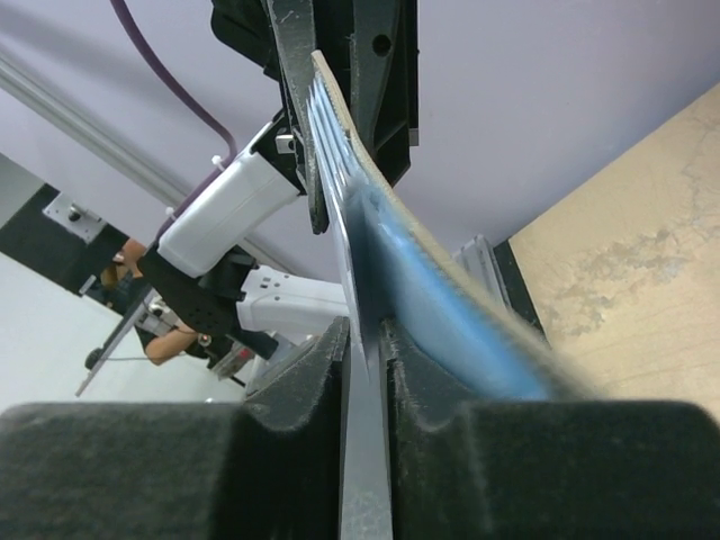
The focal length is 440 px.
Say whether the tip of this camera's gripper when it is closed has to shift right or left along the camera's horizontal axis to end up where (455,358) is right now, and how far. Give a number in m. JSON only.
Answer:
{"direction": "right", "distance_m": 0.021}

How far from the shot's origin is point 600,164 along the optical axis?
25.87 inches

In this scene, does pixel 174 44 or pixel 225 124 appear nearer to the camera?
pixel 174 44

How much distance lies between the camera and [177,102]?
0.639 metres

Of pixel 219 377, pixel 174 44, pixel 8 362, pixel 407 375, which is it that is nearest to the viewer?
pixel 407 375

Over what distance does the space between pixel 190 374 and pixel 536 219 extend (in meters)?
2.723

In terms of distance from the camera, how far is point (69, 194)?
0.989 meters

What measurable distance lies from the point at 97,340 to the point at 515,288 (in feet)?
9.102

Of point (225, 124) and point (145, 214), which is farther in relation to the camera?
point (145, 214)

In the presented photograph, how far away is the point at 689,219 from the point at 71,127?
2.735ft

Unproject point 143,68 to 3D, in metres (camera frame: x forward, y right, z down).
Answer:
(0.612, -0.314, -0.291)

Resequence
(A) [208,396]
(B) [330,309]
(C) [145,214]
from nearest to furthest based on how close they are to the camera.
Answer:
(B) [330,309]
(C) [145,214]
(A) [208,396]

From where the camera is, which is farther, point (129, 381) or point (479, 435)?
point (129, 381)

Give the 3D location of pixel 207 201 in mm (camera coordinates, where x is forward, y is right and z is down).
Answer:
(391, -142, -66)

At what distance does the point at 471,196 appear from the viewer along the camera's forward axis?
714 mm

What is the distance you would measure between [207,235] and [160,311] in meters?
0.867

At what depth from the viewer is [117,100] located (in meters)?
0.646

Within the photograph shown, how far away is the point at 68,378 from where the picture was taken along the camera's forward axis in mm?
2461

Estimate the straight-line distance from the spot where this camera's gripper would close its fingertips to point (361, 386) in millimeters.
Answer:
652

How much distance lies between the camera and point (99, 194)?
944 mm

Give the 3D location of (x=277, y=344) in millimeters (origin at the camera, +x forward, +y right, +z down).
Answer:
(1362, -278, 212)

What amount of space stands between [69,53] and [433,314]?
0.735 meters

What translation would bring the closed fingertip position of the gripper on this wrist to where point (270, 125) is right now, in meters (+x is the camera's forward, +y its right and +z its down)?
(0.187, -0.073, -0.131)

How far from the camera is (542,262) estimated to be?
619 millimetres

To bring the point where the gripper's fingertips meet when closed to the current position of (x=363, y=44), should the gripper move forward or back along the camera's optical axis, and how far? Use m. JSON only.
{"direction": "forward", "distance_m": 0.039}

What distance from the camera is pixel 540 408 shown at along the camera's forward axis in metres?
0.034

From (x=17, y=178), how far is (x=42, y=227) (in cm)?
219.0
